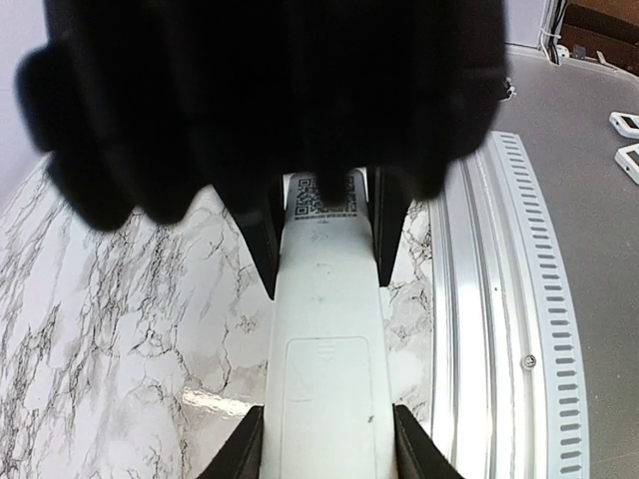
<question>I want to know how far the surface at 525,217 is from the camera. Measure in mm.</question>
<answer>288 mm.</answer>
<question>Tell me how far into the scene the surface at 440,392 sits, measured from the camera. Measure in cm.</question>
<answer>21.3 cm.</answer>
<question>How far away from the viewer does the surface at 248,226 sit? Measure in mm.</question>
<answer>105 mm.</answer>
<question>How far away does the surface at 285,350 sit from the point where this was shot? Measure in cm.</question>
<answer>9.5 cm.</answer>
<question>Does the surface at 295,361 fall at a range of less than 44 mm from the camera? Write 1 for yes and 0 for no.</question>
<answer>0</answer>
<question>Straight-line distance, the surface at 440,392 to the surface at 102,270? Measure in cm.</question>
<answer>34.7 cm.</answer>
